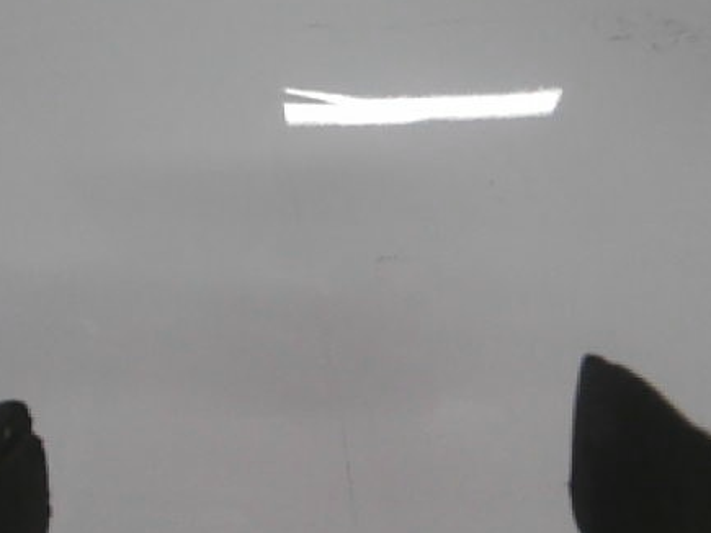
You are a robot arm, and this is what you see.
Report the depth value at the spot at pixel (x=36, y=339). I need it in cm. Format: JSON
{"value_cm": 34.4}
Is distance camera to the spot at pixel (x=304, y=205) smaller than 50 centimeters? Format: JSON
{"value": true}
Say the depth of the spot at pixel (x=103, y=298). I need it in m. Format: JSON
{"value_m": 0.341}
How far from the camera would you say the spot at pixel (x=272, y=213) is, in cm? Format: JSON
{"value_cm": 33.6}
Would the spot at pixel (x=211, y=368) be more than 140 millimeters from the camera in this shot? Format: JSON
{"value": true}
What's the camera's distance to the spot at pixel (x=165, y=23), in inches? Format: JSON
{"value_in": 12.8}
